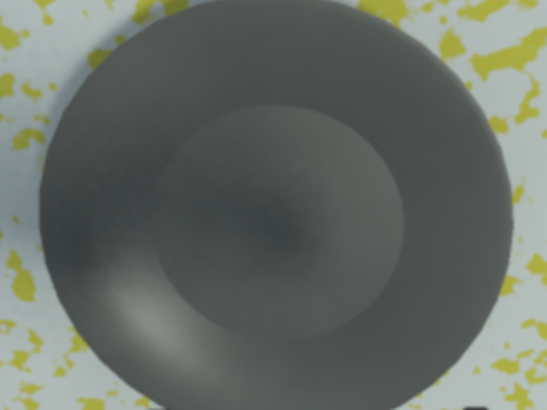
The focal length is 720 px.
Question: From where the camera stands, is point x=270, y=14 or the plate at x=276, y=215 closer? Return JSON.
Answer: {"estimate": "point x=270, y=14"}

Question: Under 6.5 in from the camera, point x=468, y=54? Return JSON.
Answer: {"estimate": false}

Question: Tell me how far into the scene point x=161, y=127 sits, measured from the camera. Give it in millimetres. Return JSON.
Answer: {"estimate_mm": 229}

